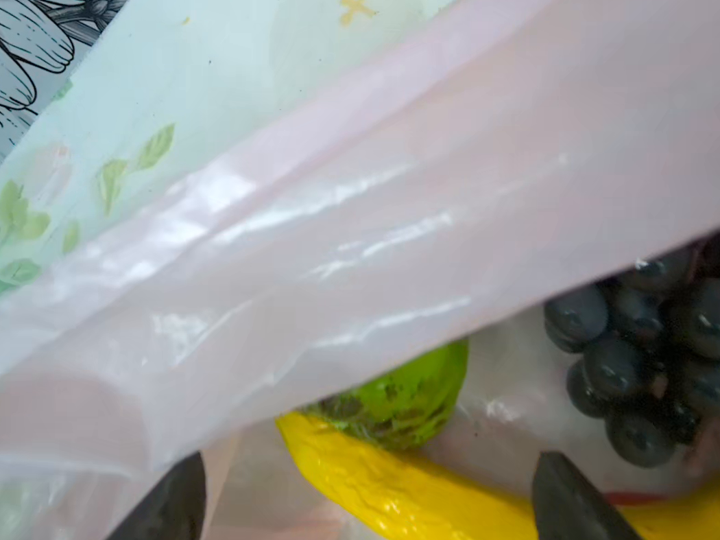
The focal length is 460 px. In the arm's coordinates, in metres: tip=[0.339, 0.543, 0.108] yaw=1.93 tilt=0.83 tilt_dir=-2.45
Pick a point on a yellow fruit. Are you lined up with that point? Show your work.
Yellow fruit: pixel (459, 524)
Where the gripper would land if it went straight down: (434, 437)
Offset right in the picture ≈ 0.009 m
Offset up in the picture ≈ -0.021 m
Picture right, in the arm's axes = (cos(yaw), sin(yaw)) = (cos(1.93), sin(1.93)) = (-0.352, 0.936)
Picture up, in the arm's axes = (-sin(yaw), cos(yaw)) = (-0.936, -0.352)
Move = offset right * picture right + offset up * picture up = 0.009 * (-0.352, 0.936) + (-0.021) * (-0.936, -0.352) = (0.016, 0.016) m
Target = tip + move = (0.339, 0.543) + (0.016, 0.016) = (0.355, 0.559) m
Distance to move = sqrt(0.016^2 + 0.016^2) = 0.023 m
Lined up (within 0.02 m)? 0.023 >= 0.02, so no
